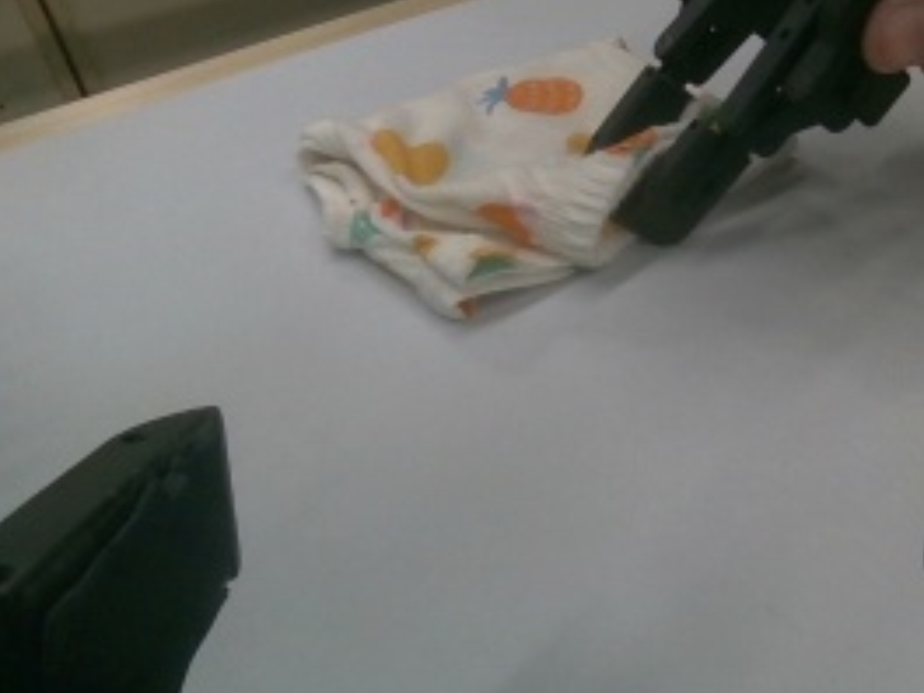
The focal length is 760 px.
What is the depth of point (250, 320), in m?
0.235
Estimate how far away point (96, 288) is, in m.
0.255
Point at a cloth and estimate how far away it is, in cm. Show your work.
Location: (463, 190)
Endpoints: (330, 238), (682, 132)
Size in the image = √((682 - 330)² + (238 - 132)²) = 368 px
Physical size ≈ 11.9 cm
Distance = focal length · physical size / size in the image = 760 · 11.9 / 368 = 24.6 cm
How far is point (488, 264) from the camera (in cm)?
22.1
